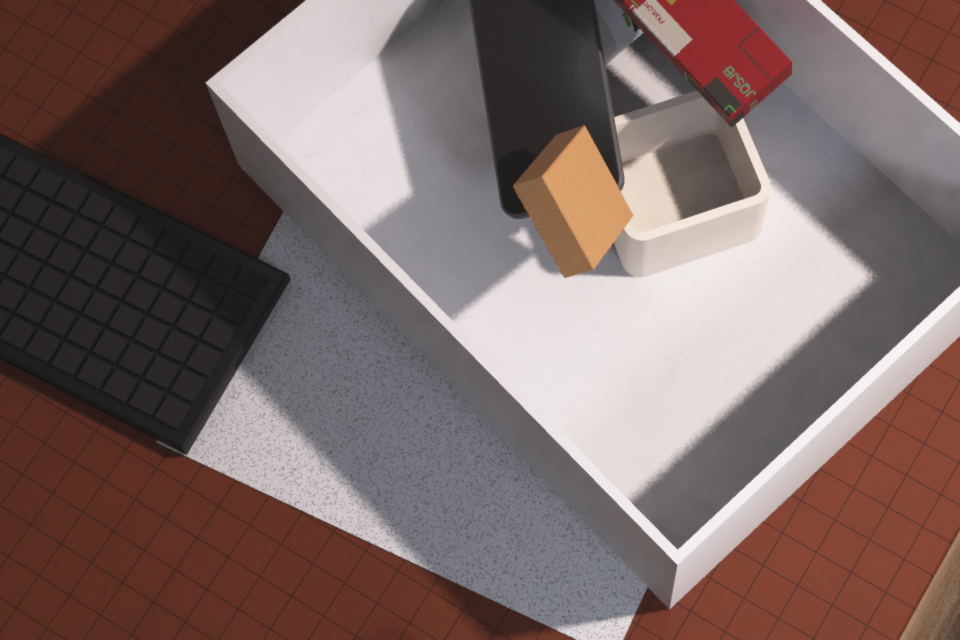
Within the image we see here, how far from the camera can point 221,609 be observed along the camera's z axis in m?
1.209

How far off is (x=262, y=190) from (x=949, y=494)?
0.473 meters

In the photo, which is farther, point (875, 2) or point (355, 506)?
point (875, 2)

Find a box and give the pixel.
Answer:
(573, 201)

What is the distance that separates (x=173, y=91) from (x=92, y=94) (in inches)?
2.13

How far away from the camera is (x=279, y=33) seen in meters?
1.204

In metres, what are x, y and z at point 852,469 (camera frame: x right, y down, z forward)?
(0.226, 0.091, 1.218)

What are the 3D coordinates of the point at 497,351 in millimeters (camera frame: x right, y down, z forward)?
(11, 20, 1252)

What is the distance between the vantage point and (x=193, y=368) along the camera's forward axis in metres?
1.243

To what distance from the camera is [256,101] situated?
1247 mm

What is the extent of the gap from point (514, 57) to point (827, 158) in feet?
0.703

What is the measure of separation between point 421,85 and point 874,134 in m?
0.294

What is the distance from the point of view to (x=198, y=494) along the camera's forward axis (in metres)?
1.234

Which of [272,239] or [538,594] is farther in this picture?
[272,239]

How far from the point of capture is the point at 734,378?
1.238 meters

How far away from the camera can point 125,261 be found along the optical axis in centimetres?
127.0

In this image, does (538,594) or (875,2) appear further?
(875,2)

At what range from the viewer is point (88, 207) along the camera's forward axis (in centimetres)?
128.3
